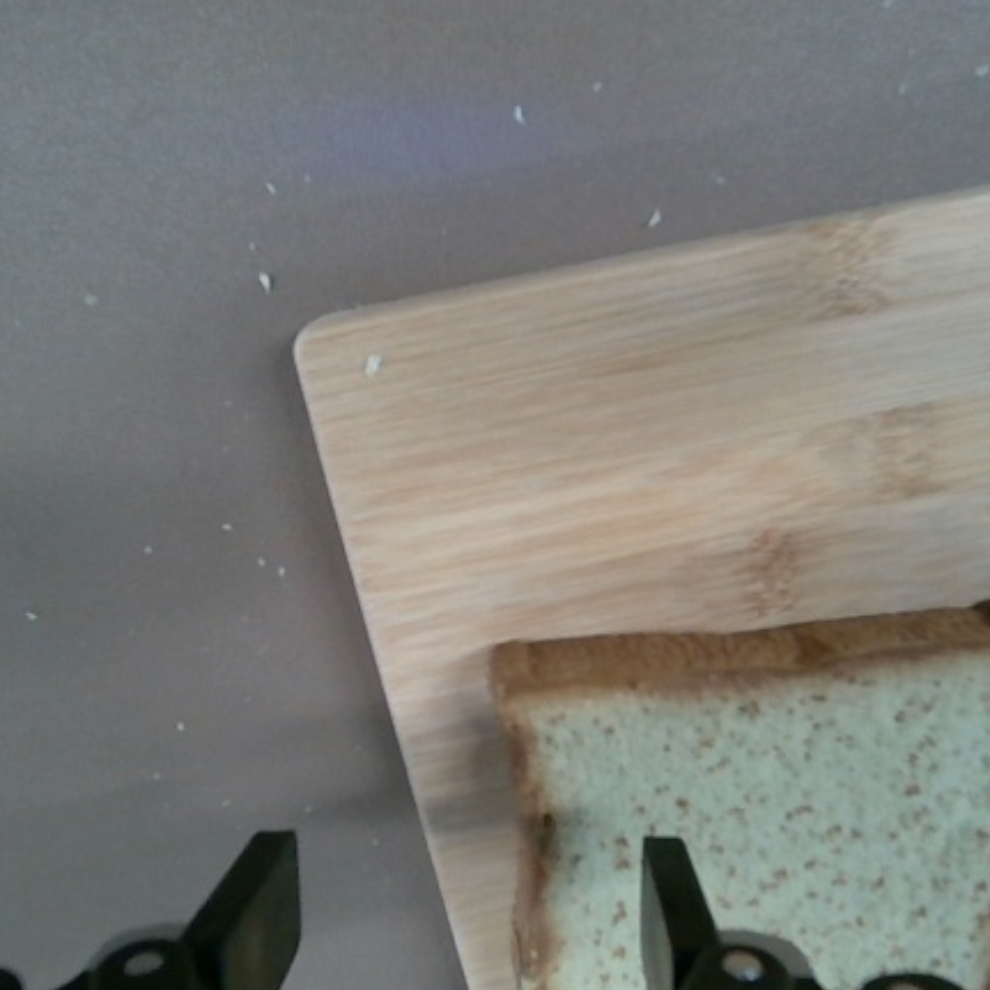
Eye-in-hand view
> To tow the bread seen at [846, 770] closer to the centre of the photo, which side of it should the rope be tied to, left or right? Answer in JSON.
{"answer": "left"}
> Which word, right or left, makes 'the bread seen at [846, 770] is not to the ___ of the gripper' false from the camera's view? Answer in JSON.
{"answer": "right"}
